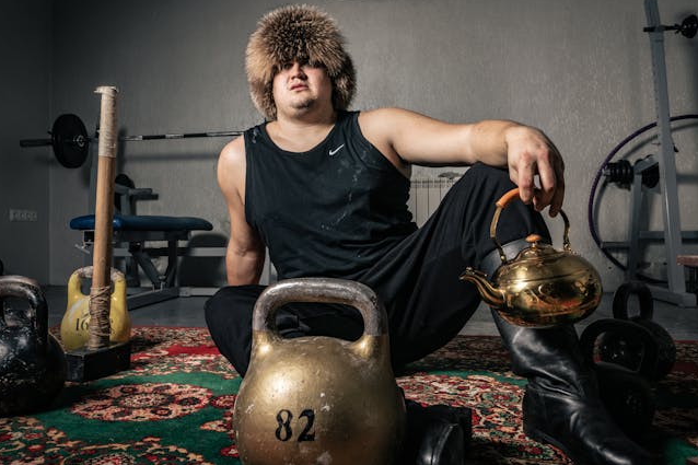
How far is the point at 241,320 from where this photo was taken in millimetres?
1262

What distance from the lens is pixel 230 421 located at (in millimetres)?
1230

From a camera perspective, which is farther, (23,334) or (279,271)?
(279,271)

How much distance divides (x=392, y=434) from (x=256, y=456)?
20 cm

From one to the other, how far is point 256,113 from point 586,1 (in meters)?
2.92

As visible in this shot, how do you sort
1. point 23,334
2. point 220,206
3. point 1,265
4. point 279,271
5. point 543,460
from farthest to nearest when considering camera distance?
point 220,206 → point 1,265 → point 279,271 → point 23,334 → point 543,460

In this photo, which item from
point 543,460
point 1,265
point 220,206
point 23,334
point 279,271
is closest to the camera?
point 543,460

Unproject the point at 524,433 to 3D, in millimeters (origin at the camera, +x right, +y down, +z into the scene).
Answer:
(374, 430, 1127)

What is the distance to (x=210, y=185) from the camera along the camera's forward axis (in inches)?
189

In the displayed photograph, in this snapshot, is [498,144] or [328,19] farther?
[328,19]

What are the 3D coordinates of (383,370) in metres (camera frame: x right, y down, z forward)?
(0.05, 0.20, 0.77)

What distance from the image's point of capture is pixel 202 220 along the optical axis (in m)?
4.20

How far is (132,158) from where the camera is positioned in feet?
16.1

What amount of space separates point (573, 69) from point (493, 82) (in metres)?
0.63

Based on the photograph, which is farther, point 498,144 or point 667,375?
point 667,375

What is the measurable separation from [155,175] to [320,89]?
377 cm

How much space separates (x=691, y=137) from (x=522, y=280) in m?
4.26

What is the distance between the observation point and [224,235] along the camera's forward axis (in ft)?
15.7

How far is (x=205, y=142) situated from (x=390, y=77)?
1.78 meters

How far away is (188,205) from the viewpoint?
482 cm

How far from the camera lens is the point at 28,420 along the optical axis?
124 cm

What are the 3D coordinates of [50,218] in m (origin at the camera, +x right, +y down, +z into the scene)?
(-2.88, -0.14, 4.97)

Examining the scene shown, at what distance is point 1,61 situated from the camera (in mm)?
4388
